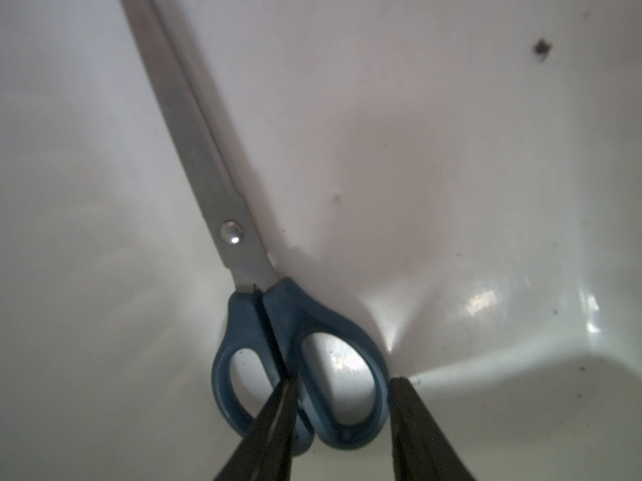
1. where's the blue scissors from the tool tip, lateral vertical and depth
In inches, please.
Left: 0.9 inches, up: 0.9 inches, forward: 0.4 inches
